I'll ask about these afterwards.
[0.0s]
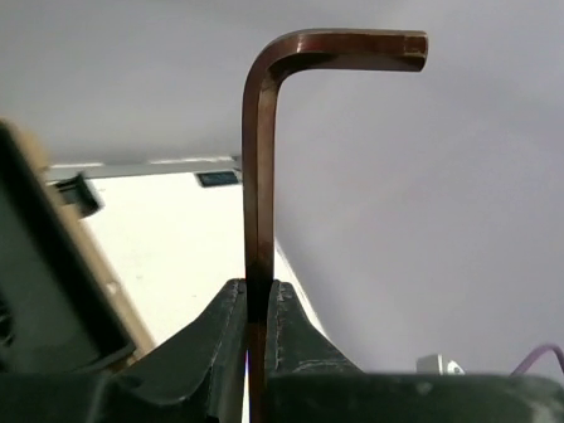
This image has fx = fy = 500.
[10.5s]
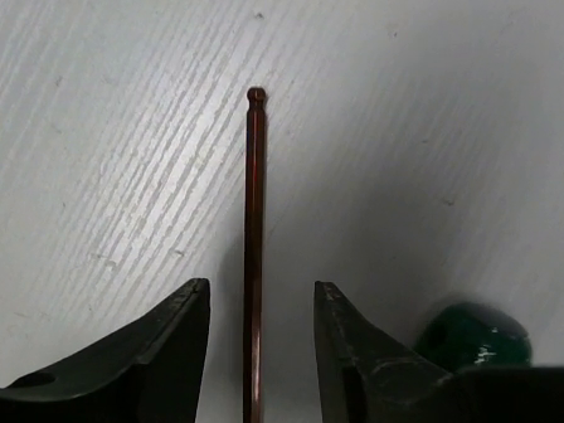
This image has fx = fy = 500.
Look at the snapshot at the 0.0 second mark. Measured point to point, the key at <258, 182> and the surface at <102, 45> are 22 inches apart.
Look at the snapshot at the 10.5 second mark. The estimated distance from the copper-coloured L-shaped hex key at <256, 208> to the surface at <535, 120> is 4 inches.
